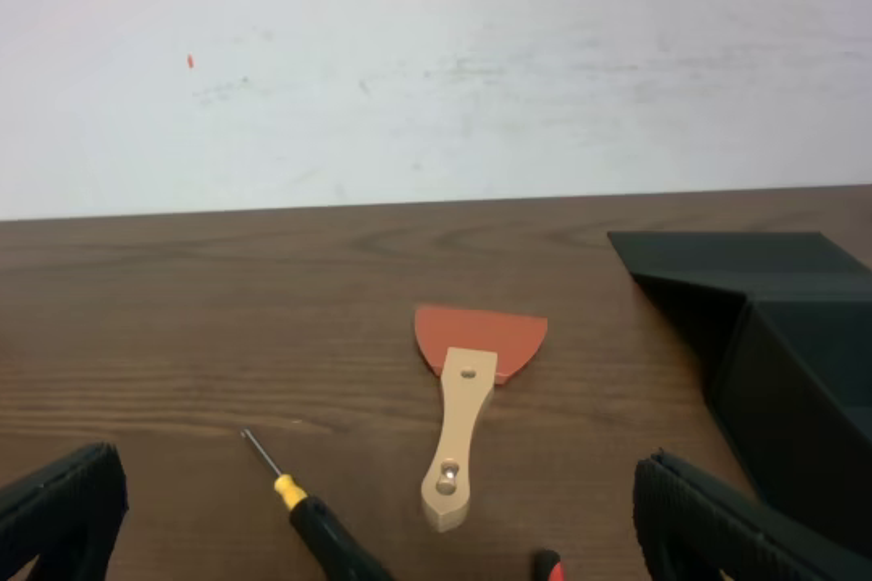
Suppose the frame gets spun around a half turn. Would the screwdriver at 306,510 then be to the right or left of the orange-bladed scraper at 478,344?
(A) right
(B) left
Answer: (A)
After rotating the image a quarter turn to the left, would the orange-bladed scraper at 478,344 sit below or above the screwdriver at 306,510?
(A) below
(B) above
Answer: (B)
